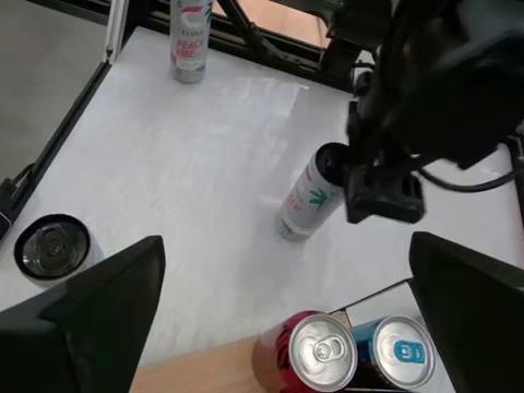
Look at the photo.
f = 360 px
On which side of the blue-topped can seen at 392,338, right or left as the camera sees it, should a brace go so it doesn't tip when the gripper pulls it sideways?
left
Nudging the blue-topped can seen at 392,338 sideways with fingers on its right side in the camera's view: away from the gripper or toward the gripper?
toward the gripper
